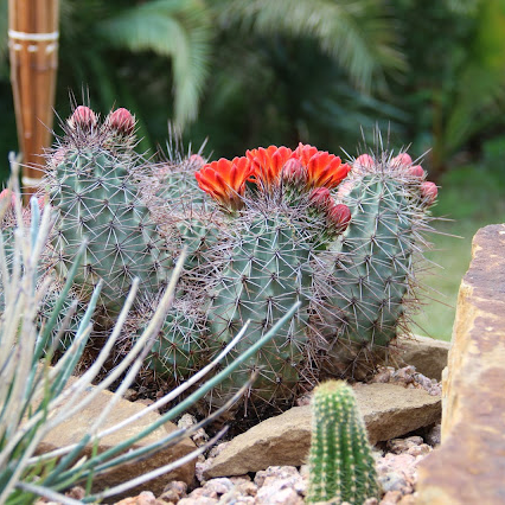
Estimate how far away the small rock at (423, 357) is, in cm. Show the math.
Edges: (396, 348), (447, 360)
Physical span ≈ 4.2 cm
Span in pixels = sqrt((447 - 396)^2 + (360 - 348)^2) = 52 px
Focal length ≈ 1510 px
Distance = focal length * physical span / span in pixels = 1510 * 4.2 / 52 = 122.0 cm
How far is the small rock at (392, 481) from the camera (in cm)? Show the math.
Edges: (378, 482), (410, 482)
Physical span ≈ 2.1 cm
Span in pixels = 410 - 378 = 32 px
Distance = focal length * physical span / span in pixels = 1510 * 2.1 / 32 = 99.1 cm
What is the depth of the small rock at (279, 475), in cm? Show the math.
Edges: (253, 478), (300, 472)
Physical span ≈ 3.2 cm
Span in pixels = sqrt((300 - 253)^2 + (478 - 472)^2) = 47 px
Distance = focal length * physical span / span in pixels = 1510 * 3.2 / 47 = 102.8 cm
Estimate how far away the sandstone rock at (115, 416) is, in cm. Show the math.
Edges: (80, 410), (188, 484)
Physical span ≈ 8.8 cm
Span in pixels = sqrt((188 - 80)^2 + (484 - 410)^2) = 131 px
Distance = focal length * physical span / span in pixels = 1510 * 8.8 / 131 = 101.4 cm
